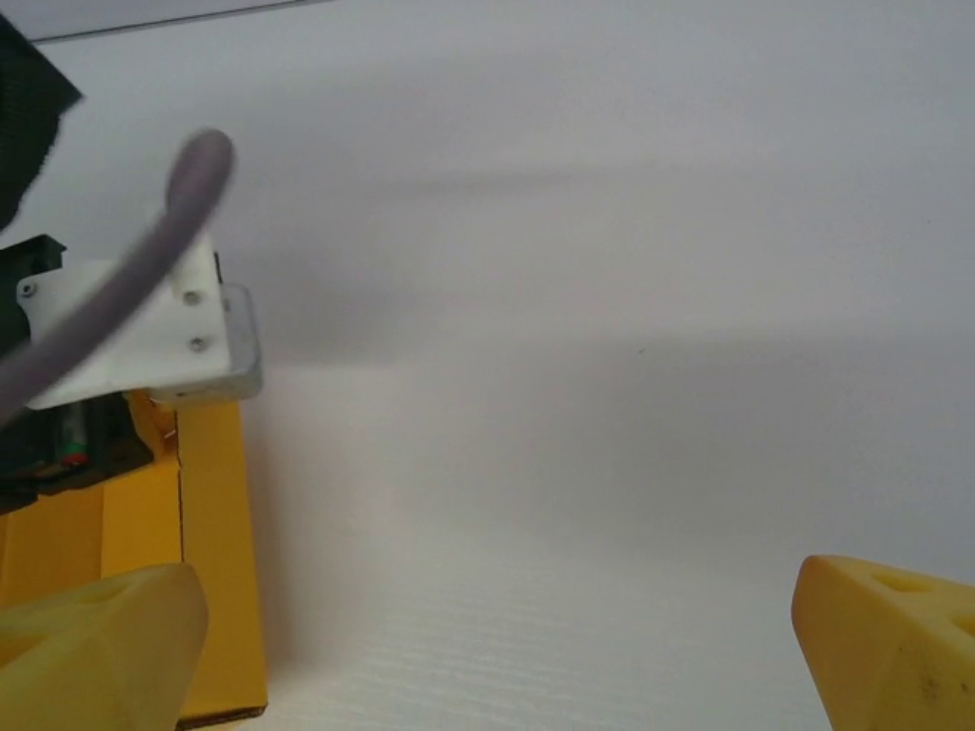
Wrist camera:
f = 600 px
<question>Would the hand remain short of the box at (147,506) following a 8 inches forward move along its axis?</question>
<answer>no</answer>
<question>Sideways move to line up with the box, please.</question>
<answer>6.5 inches to the left</answer>
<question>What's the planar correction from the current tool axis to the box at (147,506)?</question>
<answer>6.5 inches to the left, then 4.4 inches down</answer>
